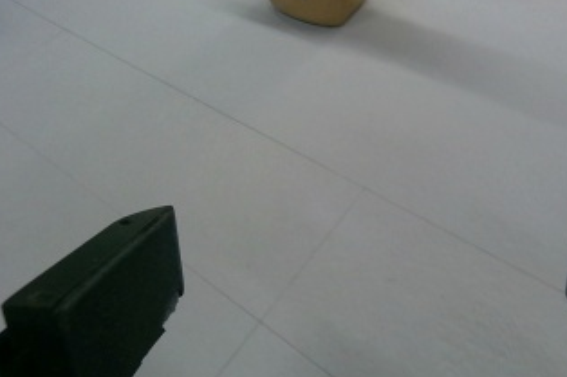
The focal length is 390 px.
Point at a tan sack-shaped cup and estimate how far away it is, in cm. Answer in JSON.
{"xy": [322, 4], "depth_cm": 28.8}
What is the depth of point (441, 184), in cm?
22.5
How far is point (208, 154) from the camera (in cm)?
25.0
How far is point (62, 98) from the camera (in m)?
0.288
